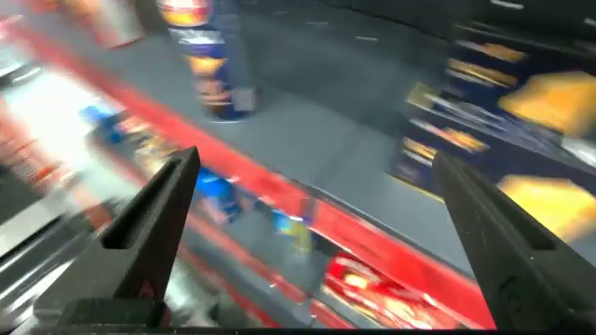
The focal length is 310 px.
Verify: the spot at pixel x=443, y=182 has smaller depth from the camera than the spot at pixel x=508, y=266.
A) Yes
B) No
B) No
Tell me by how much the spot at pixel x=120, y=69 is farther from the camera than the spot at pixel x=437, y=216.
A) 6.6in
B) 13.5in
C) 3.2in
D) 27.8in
A) 6.6in
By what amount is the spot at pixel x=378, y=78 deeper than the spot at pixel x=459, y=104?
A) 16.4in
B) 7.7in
B) 7.7in
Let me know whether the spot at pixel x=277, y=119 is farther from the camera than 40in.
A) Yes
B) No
B) No
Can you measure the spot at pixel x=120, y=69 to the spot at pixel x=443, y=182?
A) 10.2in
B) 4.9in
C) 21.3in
C) 21.3in
